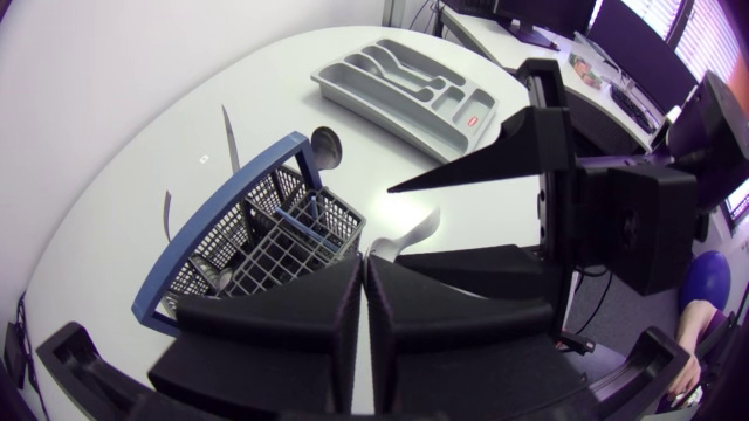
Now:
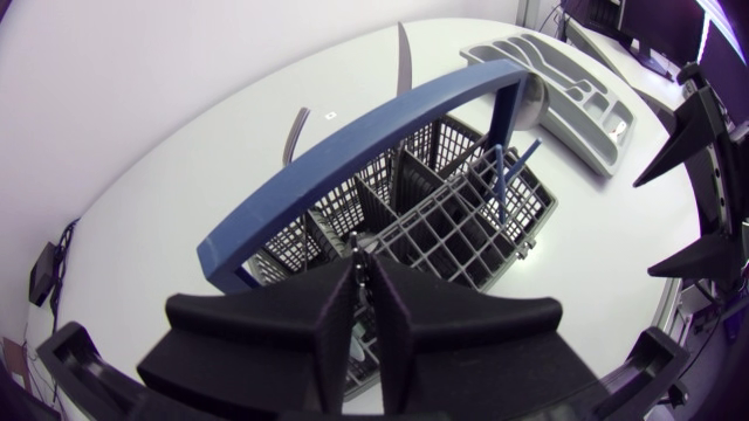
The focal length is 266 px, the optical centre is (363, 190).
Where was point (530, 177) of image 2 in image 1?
[341, 205]
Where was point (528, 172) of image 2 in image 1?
[339, 202]
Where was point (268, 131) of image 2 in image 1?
[157, 183]
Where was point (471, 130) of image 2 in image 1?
[294, 173]
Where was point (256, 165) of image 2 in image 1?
[154, 217]
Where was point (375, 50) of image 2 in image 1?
[240, 83]
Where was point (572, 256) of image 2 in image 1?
[422, 246]
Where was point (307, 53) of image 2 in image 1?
[182, 94]
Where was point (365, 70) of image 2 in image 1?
[231, 107]
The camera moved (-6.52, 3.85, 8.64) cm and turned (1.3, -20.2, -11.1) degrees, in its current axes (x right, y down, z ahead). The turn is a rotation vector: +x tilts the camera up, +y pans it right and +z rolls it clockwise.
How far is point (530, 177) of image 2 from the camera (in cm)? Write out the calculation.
Same point in image 1: (341, 205)
Lens distortion: too large to triangulate
Estimated depth ≈ 19.1 cm
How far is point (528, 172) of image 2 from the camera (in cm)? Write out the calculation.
Same point in image 1: (339, 202)
Lens distortion: too large to triangulate
Estimated depth ≈ 19.1 cm
